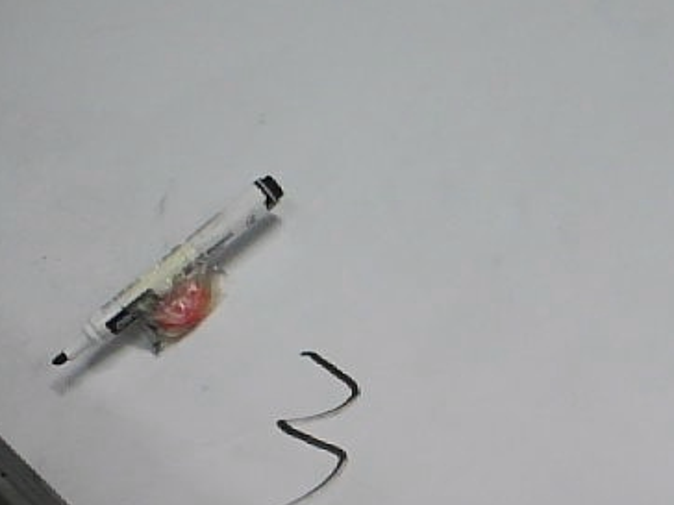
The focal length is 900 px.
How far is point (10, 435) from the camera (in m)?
0.45
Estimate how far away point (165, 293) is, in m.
0.44
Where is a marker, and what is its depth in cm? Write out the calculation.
Pixel: (245, 211)
Endpoints: (56, 365), (277, 185)
Span in pixels = √((277 - 56)² + (365 - 185)²) = 285 px
Real span ≈ 14.5 cm
Distance = focal length · real span / span in pixels = 900 · 14.5 / 285 = 45.8 cm
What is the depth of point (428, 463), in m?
0.37
